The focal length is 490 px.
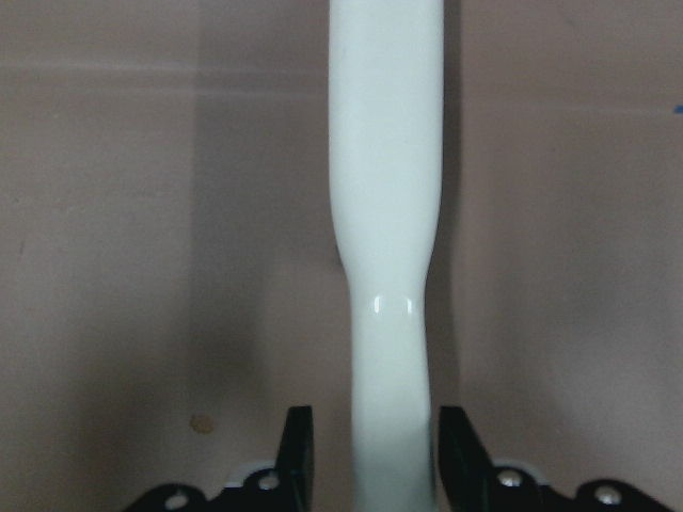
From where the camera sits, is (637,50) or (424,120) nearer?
(424,120)

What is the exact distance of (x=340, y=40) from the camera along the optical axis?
168mm

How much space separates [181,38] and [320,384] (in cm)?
16.4

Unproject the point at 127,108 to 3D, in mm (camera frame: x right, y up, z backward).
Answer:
(-95, 66, -217)

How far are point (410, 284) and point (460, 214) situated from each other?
2.87 inches

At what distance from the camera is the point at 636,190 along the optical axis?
0.23 m

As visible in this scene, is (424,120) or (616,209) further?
(616,209)

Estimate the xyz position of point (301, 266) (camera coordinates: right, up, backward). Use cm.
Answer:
(-1.9, -0.4, -21.6)

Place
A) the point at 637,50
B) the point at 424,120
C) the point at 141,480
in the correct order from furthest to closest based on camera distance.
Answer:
the point at 637,50, the point at 141,480, the point at 424,120

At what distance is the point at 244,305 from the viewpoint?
21.3cm

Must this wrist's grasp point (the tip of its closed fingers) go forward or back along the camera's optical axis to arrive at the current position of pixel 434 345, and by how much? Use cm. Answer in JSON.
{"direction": "forward", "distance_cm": 5.6}

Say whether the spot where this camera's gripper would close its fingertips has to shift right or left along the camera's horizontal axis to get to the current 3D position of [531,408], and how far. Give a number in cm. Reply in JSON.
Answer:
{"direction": "right", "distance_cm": 6.9}

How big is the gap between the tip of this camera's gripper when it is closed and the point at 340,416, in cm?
5.5

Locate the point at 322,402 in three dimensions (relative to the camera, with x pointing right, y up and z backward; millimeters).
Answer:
(-9, -62, -212)

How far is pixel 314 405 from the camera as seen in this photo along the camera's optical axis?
0.21 meters

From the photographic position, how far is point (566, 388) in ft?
0.71

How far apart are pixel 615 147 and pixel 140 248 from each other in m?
0.22

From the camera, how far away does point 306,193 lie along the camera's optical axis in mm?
218

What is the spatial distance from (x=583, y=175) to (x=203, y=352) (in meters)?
0.19

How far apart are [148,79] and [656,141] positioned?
232 mm

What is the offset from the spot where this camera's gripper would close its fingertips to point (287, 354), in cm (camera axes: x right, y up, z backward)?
(-3.7, 1.6, -5.3)

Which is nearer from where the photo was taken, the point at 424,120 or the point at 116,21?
the point at 424,120

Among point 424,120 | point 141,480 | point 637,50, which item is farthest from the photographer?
point 637,50

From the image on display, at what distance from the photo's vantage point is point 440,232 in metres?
0.22

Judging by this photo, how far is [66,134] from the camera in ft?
0.71

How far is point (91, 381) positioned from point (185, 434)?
46 millimetres

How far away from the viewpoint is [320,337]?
0.702 feet
